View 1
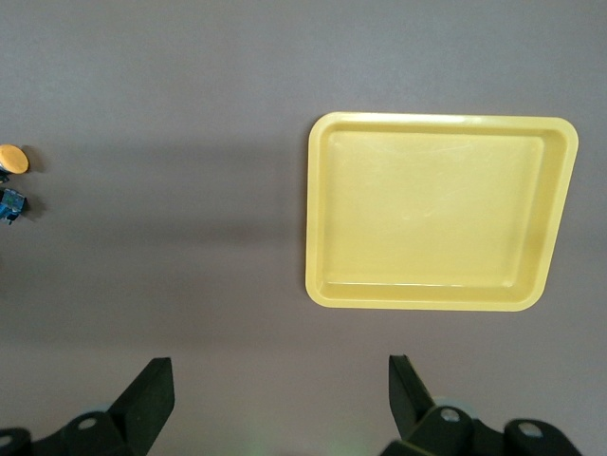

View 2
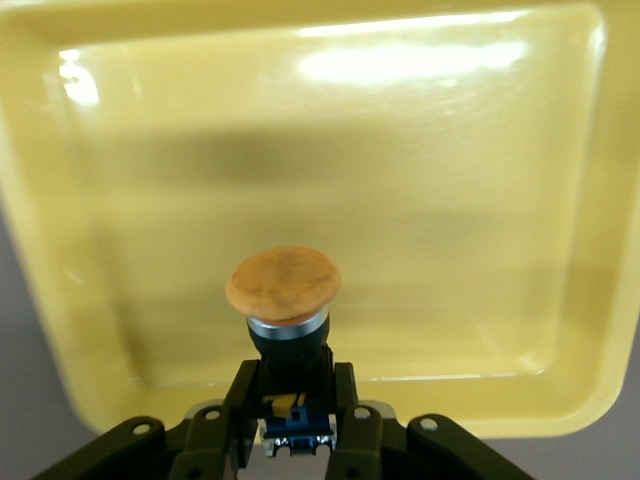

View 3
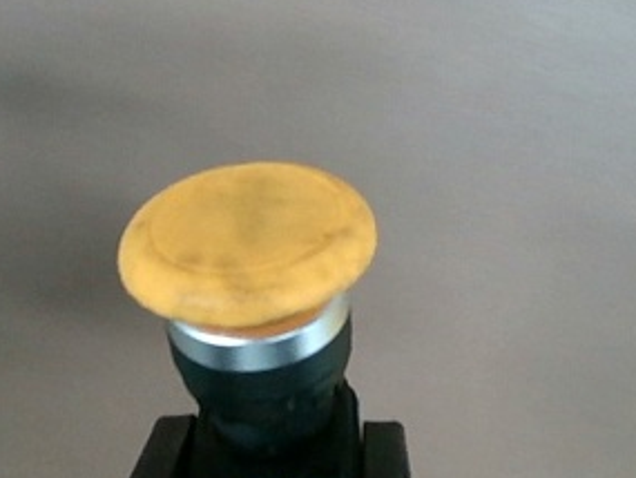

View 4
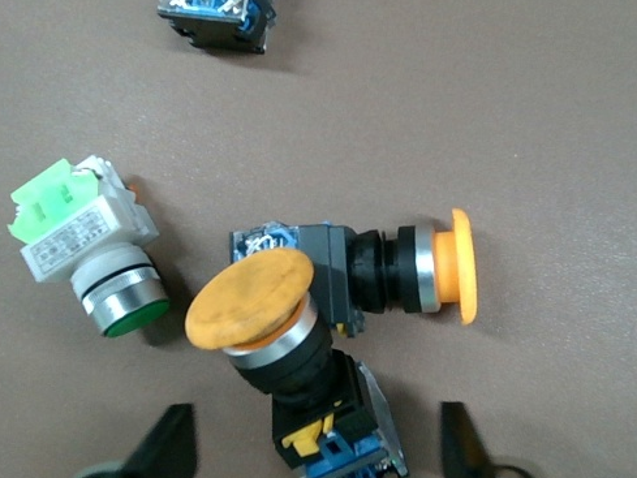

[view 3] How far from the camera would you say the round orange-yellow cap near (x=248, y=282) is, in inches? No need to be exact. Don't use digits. Five inches
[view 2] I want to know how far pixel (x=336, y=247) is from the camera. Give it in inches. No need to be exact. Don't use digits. Nine inches
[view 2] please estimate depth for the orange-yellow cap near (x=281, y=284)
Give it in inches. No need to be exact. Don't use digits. Five inches
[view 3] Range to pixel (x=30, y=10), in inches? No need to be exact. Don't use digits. Twelve inches
